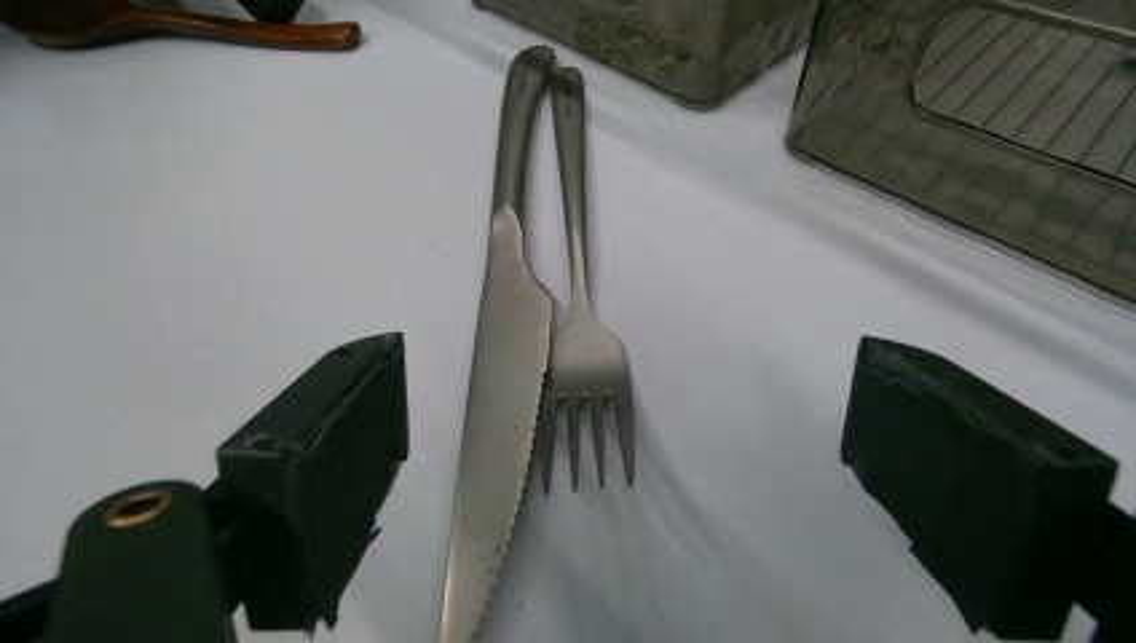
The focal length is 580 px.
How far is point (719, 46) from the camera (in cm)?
20.2
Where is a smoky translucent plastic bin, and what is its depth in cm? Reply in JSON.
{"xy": [1030, 162], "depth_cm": 15.1}
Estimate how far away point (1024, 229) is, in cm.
16.1
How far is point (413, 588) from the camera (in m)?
0.122
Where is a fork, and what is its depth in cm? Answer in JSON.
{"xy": [590, 371], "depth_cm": 14.9}
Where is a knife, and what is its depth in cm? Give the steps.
Location: (515, 317)
Edges: (476, 342), (548, 350)
Size in the image = √((548 − 476)² + (350 − 342)²) = 72 px
Real size ≈ 1.9 cm
Distance from the camera = focal length × real size / size in the image = 580 × 1.9 / 72 = 15.3 cm
